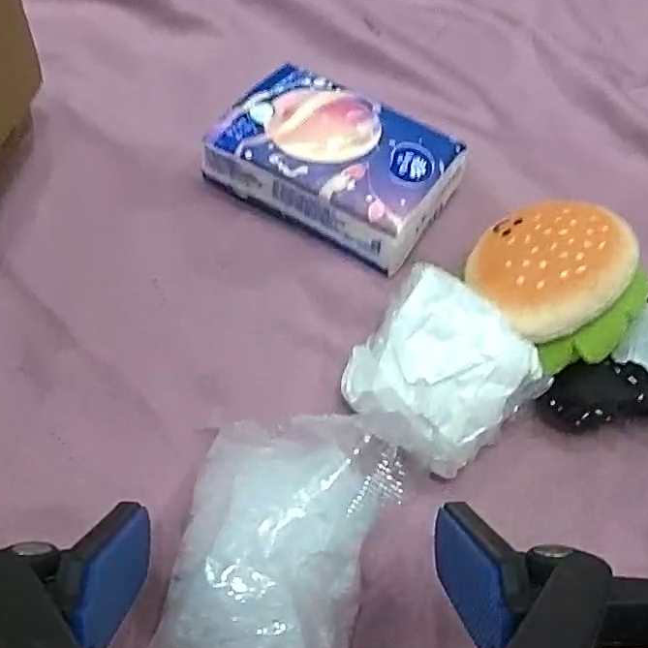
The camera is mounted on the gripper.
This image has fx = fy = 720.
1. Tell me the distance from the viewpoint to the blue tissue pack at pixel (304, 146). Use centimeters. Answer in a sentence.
The blue tissue pack at pixel (304, 146) appears at a camera distance of 20.8 centimeters.
